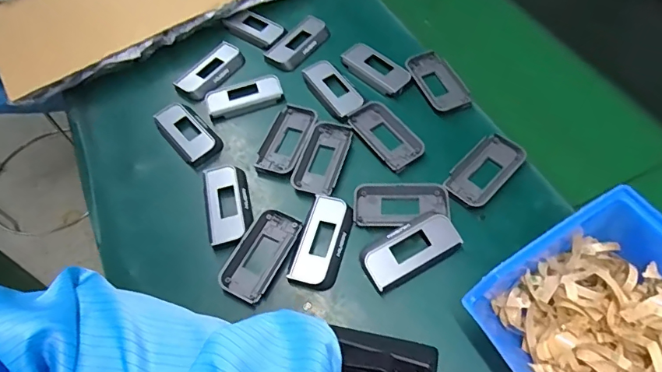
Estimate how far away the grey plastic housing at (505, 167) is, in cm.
37.4
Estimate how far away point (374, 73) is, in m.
0.441
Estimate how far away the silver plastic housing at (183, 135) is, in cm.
42.0
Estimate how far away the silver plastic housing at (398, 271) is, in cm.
33.9
